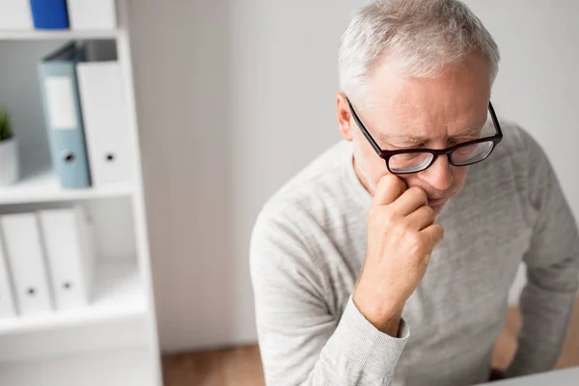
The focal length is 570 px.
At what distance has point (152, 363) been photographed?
1.88m

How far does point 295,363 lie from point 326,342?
0.07 m

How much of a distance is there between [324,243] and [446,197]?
0.24 meters

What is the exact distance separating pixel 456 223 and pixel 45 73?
109 centimetres

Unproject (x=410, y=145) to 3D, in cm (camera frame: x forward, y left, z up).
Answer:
(92, -20, 8)

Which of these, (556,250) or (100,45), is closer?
(556,250)

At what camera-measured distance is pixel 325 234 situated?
1.09m

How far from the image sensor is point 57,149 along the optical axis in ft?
5.12

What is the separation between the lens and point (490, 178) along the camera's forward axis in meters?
1.21

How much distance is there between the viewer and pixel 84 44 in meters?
1.71

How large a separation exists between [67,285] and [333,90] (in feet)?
3.48

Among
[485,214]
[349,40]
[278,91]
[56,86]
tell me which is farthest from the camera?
[278,91]

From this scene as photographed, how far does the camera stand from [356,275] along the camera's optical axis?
1114 millimetres

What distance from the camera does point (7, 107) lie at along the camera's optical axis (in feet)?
5.74

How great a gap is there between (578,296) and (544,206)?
1506 millimetres

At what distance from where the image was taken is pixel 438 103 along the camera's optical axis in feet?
2.89

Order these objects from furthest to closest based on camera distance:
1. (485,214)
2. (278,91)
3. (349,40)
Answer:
1. (278,91)
2. (485,214)
3. (349,40)

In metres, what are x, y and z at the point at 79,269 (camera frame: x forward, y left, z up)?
(1.75, 0.65, -0.24)

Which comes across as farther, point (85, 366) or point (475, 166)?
point (85, 366)

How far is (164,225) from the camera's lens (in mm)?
2012

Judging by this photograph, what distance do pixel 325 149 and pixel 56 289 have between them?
1.00 m

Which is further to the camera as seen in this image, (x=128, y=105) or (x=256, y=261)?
(x=128, y=105)

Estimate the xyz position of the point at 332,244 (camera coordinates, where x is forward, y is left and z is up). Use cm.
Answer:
(109, -8, -10)
